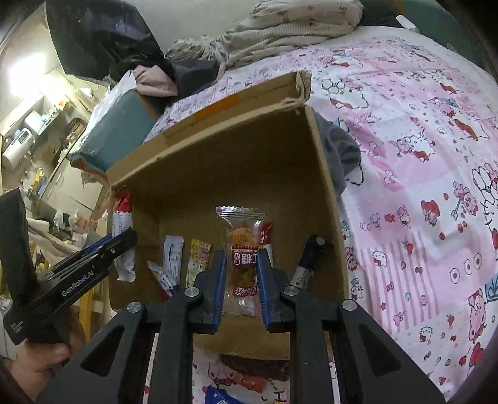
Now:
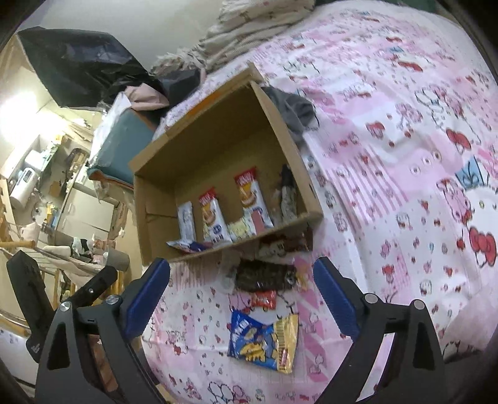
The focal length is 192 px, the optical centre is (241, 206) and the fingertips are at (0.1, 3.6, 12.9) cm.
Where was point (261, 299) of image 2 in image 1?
[247, 381]
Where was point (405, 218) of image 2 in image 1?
[428, 332]
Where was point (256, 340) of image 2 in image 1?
out of view
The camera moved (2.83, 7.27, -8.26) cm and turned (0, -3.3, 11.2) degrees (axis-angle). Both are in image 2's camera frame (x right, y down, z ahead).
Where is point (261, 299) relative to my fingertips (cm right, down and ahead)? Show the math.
Match in image 1: (247, 381)
Lens distortion: too large to triangulate
Depth by eye ≈ 23.3 cm
Right of the camera ≈ 2.7 cm
Down from the camera ≈ 12.3 cm
Offset = (right, down, depth) - fingertips = (2.7, 12.3, 23.3) - (0.1, 3.6, 12.9) = (2.6, 8.7, 10.4) cm
Between the fingers? no
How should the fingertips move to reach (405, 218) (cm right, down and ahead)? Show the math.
Match in image 1: (428, 332)
Lens distortion: too large to triangulate
Depth by eye ≈ 15.7 cm
Right of the camera ≈ 18.5 cm
Down from the camera ≈ 1.4 cm
Offset = (right, down, depth) - fingertips = (18.5, 1.4, 15.7) - (0.1, 3.6, 12.9) = (18.4, -2.2, 2.8) cm
Between the fingers? no
